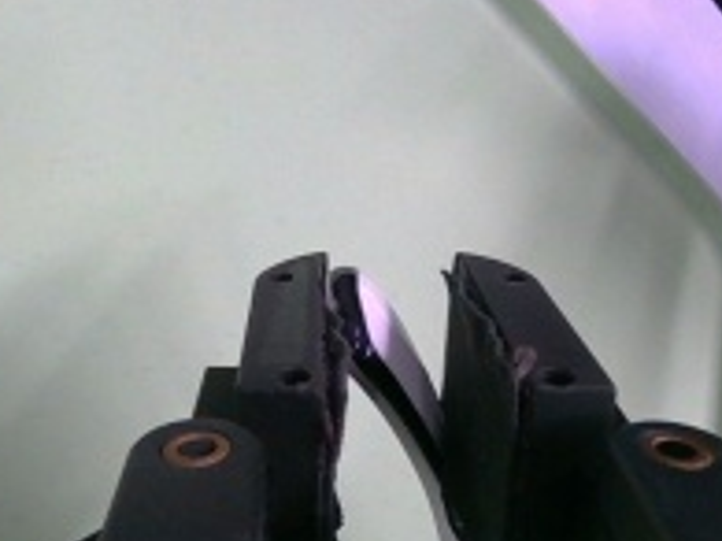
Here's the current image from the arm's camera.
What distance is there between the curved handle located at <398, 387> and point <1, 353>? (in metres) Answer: approx 0.074 m
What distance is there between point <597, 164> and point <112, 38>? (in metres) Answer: approx 0.183 m
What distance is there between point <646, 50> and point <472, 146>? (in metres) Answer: approx 0.170 m
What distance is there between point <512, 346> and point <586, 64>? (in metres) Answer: approx 0.242 m
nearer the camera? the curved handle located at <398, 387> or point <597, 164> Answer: The curved handle located at <398, 387> is nearer the lens.
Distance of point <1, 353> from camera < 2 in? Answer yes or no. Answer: No
